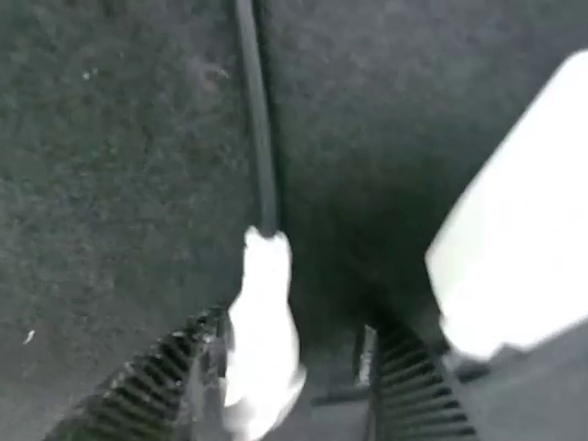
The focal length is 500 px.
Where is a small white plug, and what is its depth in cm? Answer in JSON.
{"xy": [260, 330], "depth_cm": 12.1}
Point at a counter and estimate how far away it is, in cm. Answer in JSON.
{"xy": [55, 165], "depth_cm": 9.6}
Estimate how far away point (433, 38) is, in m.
0.081
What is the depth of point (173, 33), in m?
0.080
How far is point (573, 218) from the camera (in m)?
0.088
